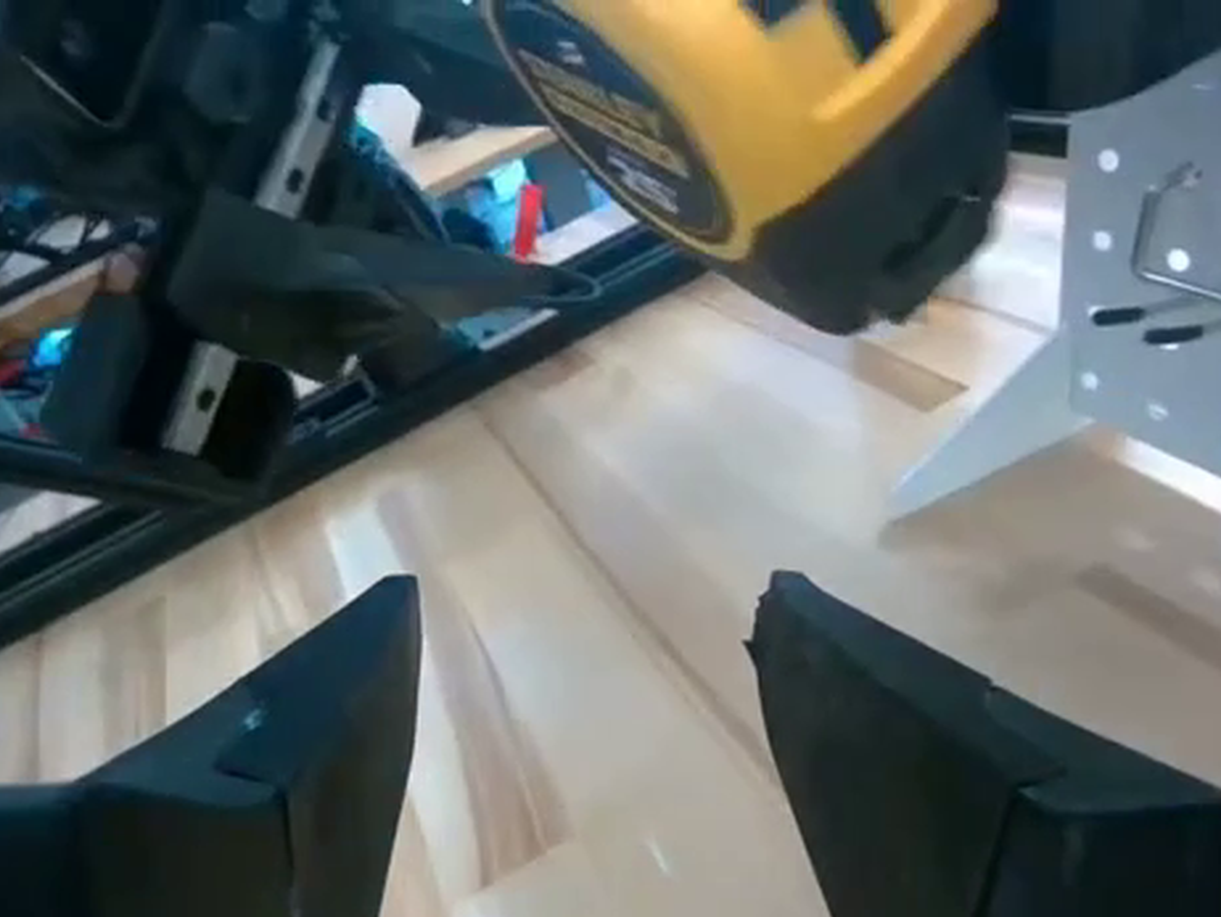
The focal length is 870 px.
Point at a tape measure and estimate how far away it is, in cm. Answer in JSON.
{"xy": [786, 122], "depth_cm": 11.9}
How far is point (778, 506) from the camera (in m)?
0.33
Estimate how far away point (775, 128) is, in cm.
12.0
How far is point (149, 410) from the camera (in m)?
0.21
